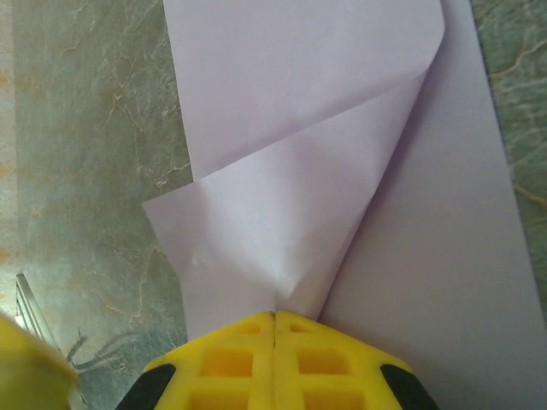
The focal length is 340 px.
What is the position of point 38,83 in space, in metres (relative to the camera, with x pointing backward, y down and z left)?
(-0.362, -0.130, 0.262)

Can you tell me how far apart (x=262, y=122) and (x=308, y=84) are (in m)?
0.020

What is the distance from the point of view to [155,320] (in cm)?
16.4

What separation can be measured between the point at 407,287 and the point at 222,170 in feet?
0.215

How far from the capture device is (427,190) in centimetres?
6.7

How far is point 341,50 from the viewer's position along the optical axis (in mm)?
80

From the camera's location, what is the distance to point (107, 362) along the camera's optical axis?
224 millimetres

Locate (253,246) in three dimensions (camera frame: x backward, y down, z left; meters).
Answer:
(-0.100, 0.013, 0.007)

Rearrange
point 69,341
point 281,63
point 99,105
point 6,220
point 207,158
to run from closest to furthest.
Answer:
point 281,63 < point 207,158 < point 99,105 < point 69,341 < point 6,220

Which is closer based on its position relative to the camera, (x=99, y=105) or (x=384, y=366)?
(x=384, y=366)

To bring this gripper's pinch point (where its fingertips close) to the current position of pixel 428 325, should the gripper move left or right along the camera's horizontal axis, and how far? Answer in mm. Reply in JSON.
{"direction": "right", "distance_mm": 31}

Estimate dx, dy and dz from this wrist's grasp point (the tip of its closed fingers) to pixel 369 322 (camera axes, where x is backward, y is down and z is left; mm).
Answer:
(16, -7, -21)

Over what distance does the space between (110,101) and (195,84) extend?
0.322 ft

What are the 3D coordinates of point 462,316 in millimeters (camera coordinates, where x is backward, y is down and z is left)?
(-63, 22, -35)

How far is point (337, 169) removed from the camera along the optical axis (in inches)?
3.10

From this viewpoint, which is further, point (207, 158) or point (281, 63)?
point (207, 158)

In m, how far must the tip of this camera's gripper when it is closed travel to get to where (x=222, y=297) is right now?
0.028

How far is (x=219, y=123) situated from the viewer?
11.7cm

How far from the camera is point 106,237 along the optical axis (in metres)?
0.213

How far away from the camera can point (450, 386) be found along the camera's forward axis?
65 millimetres

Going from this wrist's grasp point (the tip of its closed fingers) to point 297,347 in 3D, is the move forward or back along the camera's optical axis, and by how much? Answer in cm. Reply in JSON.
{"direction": "back", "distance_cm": 2.2}

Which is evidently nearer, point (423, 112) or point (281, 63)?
point (423, 112)

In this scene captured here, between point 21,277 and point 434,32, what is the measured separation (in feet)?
2.179

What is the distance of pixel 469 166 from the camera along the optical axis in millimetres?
61

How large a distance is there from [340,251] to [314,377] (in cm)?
3.0

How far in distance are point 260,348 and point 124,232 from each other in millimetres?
146

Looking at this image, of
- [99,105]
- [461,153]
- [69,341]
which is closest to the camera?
[461,153]
